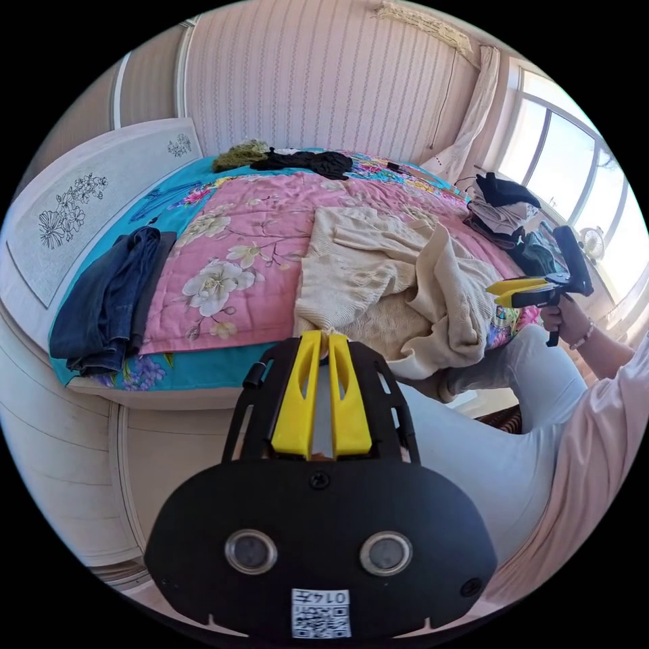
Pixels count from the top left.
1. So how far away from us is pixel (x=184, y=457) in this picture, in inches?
21.6
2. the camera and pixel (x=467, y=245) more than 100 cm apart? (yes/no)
no
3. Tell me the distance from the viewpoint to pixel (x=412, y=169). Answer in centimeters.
122.6
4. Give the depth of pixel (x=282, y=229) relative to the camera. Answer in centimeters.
38.7
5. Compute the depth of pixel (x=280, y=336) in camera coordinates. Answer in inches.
10.9
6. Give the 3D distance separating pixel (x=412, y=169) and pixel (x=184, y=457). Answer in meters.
2.490
